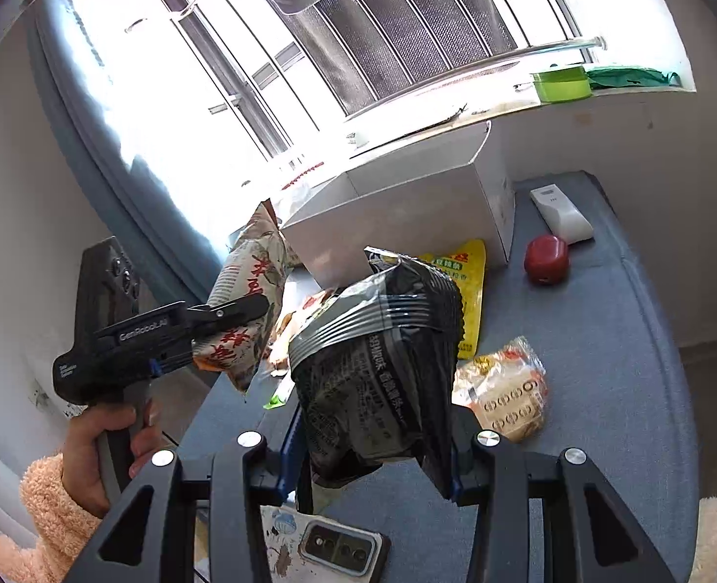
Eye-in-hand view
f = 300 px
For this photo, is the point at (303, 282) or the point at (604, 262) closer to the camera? The point at (604, 262).
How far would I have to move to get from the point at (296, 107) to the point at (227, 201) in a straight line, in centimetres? 42.7 centimetres.
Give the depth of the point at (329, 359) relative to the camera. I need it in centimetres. 8.6 centimetres.
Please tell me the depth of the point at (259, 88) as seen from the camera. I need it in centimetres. 91.1 centimetres.
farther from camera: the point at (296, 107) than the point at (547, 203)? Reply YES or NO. YES.
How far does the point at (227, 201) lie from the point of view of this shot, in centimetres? 85.8 centimetres.
